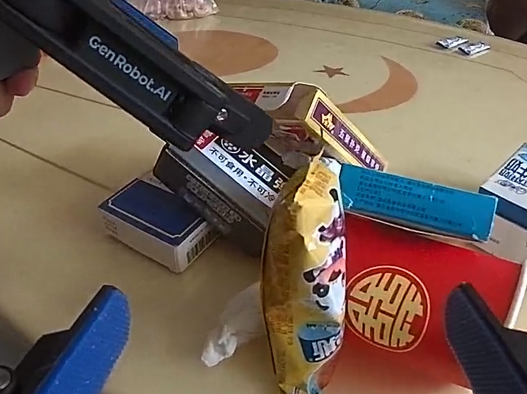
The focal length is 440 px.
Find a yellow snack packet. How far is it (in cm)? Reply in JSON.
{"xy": [301, 260], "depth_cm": 13.1}
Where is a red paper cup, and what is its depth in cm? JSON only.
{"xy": [404, 301], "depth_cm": 14.4}
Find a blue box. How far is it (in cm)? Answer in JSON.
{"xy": [411, 198], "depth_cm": 15.5}
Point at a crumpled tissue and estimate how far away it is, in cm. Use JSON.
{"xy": [234, 323], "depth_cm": 17.3}
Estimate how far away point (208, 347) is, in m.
0.173
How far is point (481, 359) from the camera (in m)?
0.088
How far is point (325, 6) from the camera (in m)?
0.788
